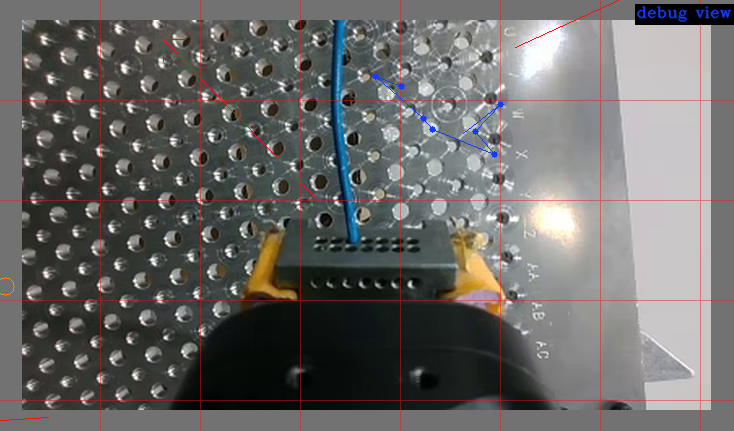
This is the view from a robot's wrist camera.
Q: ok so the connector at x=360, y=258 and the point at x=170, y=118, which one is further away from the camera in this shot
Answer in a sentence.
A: That would be the point at x=170, y=118.
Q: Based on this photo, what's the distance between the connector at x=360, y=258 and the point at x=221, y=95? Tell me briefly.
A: Estimated: 16.9 cm.
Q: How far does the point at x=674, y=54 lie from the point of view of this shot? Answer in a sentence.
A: I'd say 24.2 cm.
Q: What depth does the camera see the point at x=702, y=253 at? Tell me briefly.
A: 24.8 cm.
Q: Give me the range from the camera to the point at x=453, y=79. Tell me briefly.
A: Estimated at 24.4 cm.
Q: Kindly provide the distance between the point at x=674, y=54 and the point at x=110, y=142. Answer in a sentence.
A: I'd say 28.9 cm.
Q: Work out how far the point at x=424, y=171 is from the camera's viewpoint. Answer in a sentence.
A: That's 24.8 cm.
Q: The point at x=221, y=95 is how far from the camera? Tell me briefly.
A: About 25.0 cm.
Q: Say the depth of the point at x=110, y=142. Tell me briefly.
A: Somewhere near 25.4 cm.
